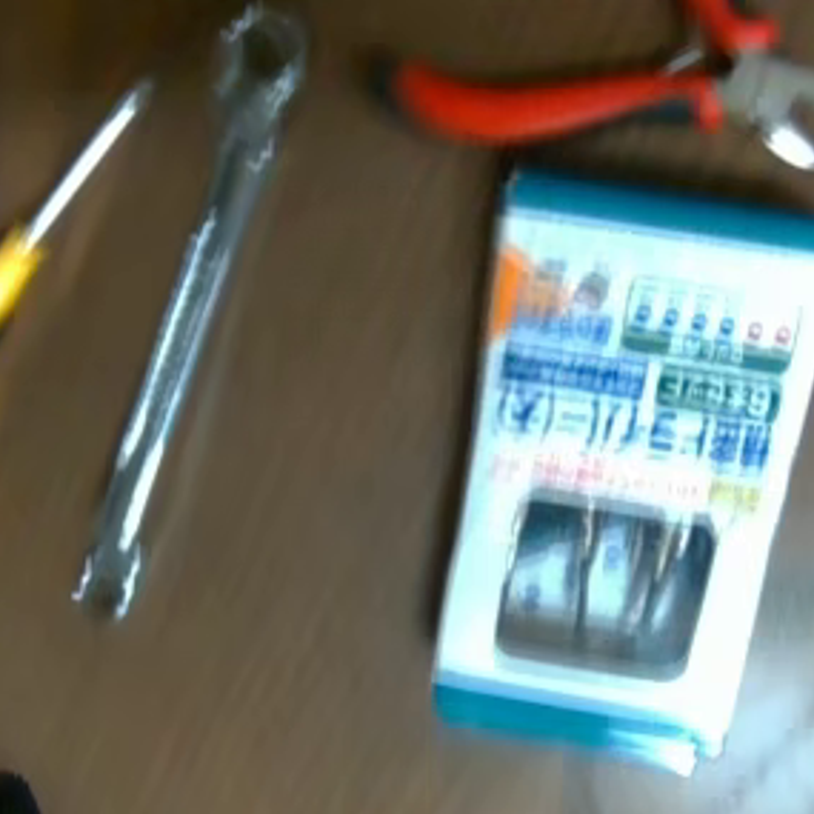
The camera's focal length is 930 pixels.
(1) Suppose the image is cut in two down the middle and only the right piece is saved. Is the package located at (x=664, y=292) in the saved piece? Return JSON.
Solution: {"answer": "yes"}
(2) If the package were slid straight up to the top edge of the photo, would it still be in the left half? Return JSON.
Solution: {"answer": "no"}
